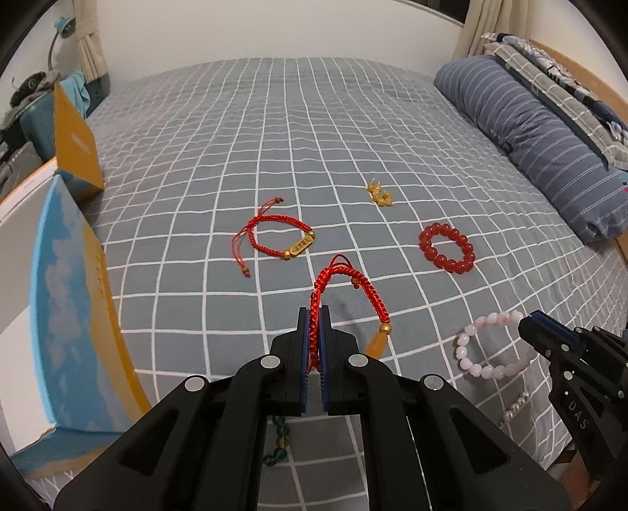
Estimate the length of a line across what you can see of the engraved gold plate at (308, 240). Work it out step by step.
Physical span ≈ 2.8 cm
Opposite edges: (290, 254), (312, 237)
Span in pixels = √((312 − 290)² + (254 − 237)²) = 28 px
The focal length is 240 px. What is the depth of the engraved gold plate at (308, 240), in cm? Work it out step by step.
Distance = focal length × physical span / span in pixels = 240 × 2.8 / 28 = 24.0 cm
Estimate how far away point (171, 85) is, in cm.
58.5
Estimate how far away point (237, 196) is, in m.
0.280
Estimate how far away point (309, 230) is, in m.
0.245
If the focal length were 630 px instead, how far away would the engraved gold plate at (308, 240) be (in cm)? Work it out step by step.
Distance = focal length × physical span / span in pixels = 630 × 2.8 / 28 = 63.0 cm
